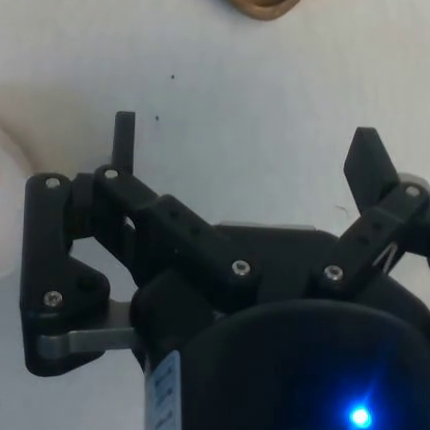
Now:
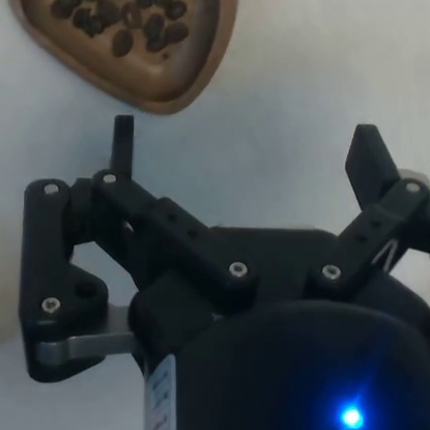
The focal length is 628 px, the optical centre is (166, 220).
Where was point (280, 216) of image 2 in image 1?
[333, 140]
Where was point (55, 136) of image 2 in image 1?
[155, 35]
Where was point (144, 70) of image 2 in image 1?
out of view
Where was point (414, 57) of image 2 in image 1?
out of view
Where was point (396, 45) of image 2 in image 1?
out of view
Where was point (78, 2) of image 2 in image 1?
out of view
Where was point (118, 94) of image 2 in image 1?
out of view
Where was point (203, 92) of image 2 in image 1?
[292, 10]
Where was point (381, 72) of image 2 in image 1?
out of view
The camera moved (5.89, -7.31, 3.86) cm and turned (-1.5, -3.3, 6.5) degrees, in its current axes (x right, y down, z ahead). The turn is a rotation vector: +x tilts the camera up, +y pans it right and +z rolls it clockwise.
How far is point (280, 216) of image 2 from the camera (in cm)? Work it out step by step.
Same point in image 1: (333, 140)
Lens distortion: small
Without the rotation = (333, 140) rotated by (1.5, 3.3, -6.5) degrees = (362, 101)
Shift in y = 101 − 216 = -115 px
Pixels from centre = 101 − 220 = -119 px
Depth = (focal length × move down − pixels from centre × move ahead) / shift = (628 × (-7.31) − (-119) × 3.86) / (-115) = (-4590.68 − (-459.34)) / (-115) = -4131.34 / (-115) = 35.9 cm
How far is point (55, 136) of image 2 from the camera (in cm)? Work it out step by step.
Same point in image 1: (155, 35)
Lens distortion: small
Without the rotation = (155, 35) rotated by (1.5, 3.3, -6.5) degrees = (169, 17)
Shift in y = 17 − 136 = -119 px
Pixels from centre = 17 − 220 = -203 px
Depth = (focal length × move down − pixels from centre × move ahead) / shift = (628 × (-7.31) − (-203) × 3.86) / (-119) = (-4590.68 − (-783.58)) / (-119) = -3807.1 / (-119) = 32.0 cm
